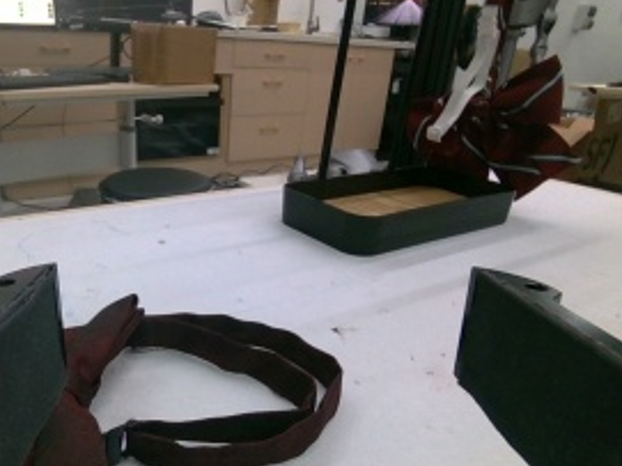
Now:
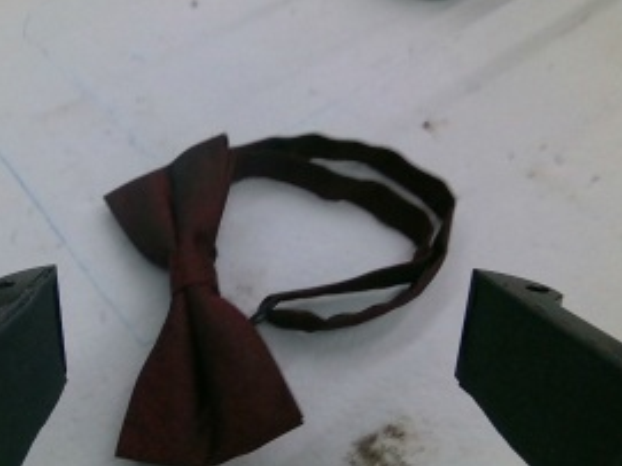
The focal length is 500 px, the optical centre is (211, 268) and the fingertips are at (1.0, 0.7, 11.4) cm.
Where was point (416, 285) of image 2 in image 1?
[293, 435]
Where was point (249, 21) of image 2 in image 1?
[202, 255]
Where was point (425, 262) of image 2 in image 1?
[304, 413]
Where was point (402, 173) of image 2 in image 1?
[297, 351]
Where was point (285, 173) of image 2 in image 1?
[192, 343]
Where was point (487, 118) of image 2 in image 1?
[392, 330]
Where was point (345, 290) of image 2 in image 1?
[218, 434]
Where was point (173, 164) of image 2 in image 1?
[90, 321]
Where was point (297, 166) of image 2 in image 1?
[202, 336]
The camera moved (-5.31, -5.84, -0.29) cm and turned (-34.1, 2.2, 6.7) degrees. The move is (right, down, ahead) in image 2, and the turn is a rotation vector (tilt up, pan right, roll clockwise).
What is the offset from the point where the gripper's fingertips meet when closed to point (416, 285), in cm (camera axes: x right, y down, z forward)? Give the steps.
Same point in image 1: (293, 435)
Lens distortion: small
Without the rotation = (293, 435) rotated by (34.1, -2.2, -6.7) degrees = (273, 119)
Parallax in y = 119 - 285 = -166 px
Pixels from centre = 119 - 268 = -149 px
Depth = (focal length * move down - pixels from centre * move ahead) / parallax = (500 * (-5.84) - (-149) * (-0.29)) / (-166) = (-2920 - 43.21) / (-166) = -2963.21 / (-166) = 17.9 cm
Right of the camera = (x - centre x) * depth / focal length = (416 - 211) * 17.9 / 500 = 7.3 cm
Down from the camera = (y - centre y) * depth / focal length = (285 - 268) * 17.9 / 500 = 0.6 cm
Offset = (right, down, depth) - fingertips = (7.3, 0.6, 17.9) - (1.0, 0.7, 11.4) = (6.3, -0.1, 6.5) cm
Would closing now pinch that exact spot? no
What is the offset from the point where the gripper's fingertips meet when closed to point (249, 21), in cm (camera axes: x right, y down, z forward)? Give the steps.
Same point in image 1: (202, 255)
Lens distortion: small
Without the rotation = (202, 255) rotated by (34.1, -2.2, -6.7) degrees = (155, -86)
Parallax in y = -86 - 21 = -107 px
Pixels from centre = -86 - 268 = -354 px
Depth = (focal length * move down - pixels from centre * move ahead) / parallax = (500 * (-5.84) - (-354) * (-0.29)) / (-107) = (-2920 - 102.66) / (-107) = -3022.66 / (-107) = 28.2 cm
Right of the camera = (x - centre x) * depth / focal length = (249 - 211) * 28.2 / 500 = 2.1 cm
Down from the camera = (y - centre y) * depth / focal length = (21 - 268) * 28.2 / 500 = -13.9 cm
Offset = (right, down, depth) - fingertips = (2.1, -13.9, 28.2) - (1.0, 0.7, 11.4) = (1.1, -14.6, 16.8) cm
Would closing now pinch that exact spot? no
